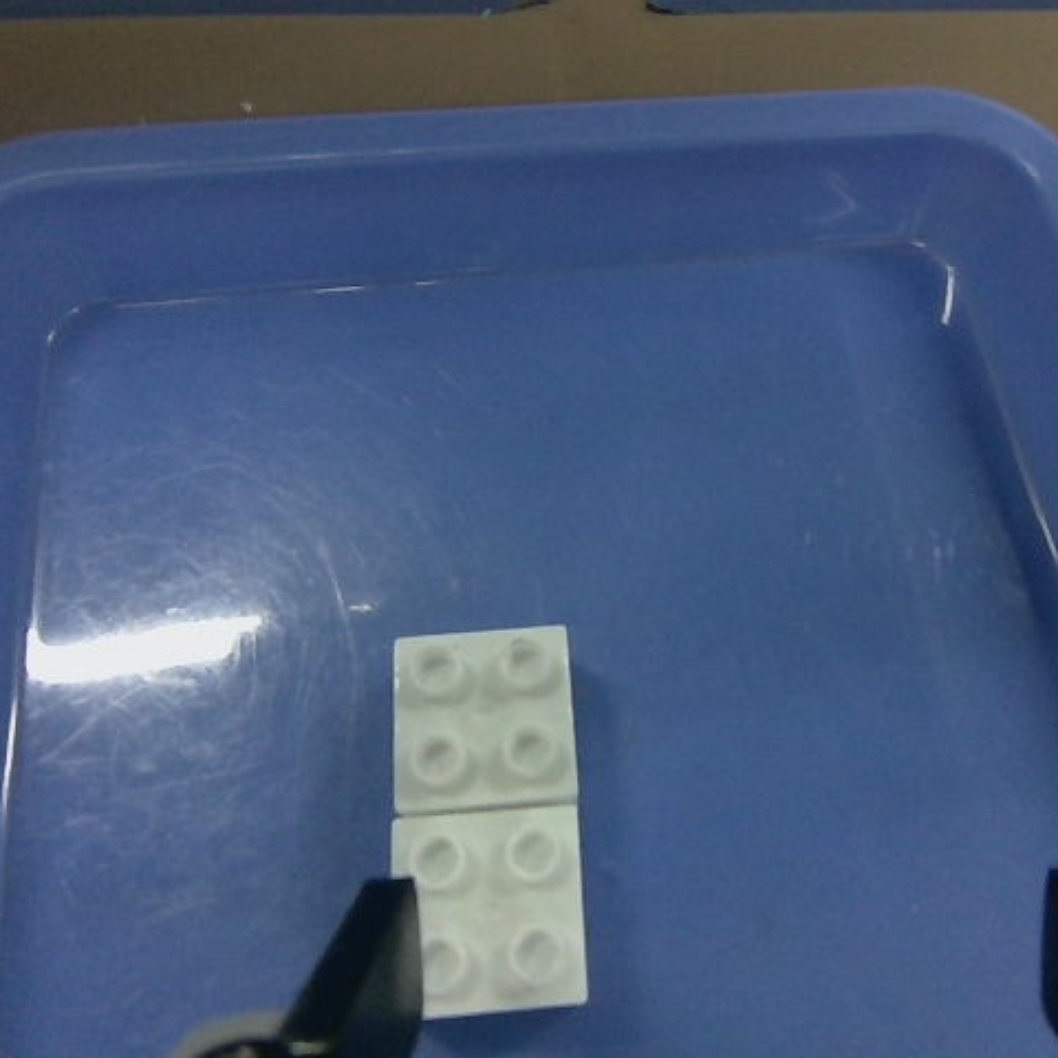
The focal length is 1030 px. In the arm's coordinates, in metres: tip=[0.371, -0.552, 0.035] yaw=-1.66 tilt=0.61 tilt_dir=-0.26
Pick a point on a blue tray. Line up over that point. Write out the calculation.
Blue tray: at (785, 395)
Going straight down, the gripper lands at: (694, 927)
Offset right in the image ≈ 0.026 m
Offset up in the image ≈ 0.117 m
Image right, in the arm's axes = (cos(yaw), sin(yaw)) = (cos(-1.66), sin(-1.66)) = (-0.089, -0.996)
Image up, in the arm's axes = (-sin(yaw), cos(yaw)) = (0.996, -0.089)
Move = offset right × image right + offset up × image up = 0.026 × (-0.089, -0.996) + 0.117 × (0.996, -0.089) = (0.114, -0.036) m
Target = tip + move = (0.371, -0.552) + (0.114, -0.036) = (0.485, -0.588) m
Distance to move = √(0.114² + (-0.036)²) = 0.120 m
Already lined up (within 0.02 m)? 0.120 ≥ 0.02, so no
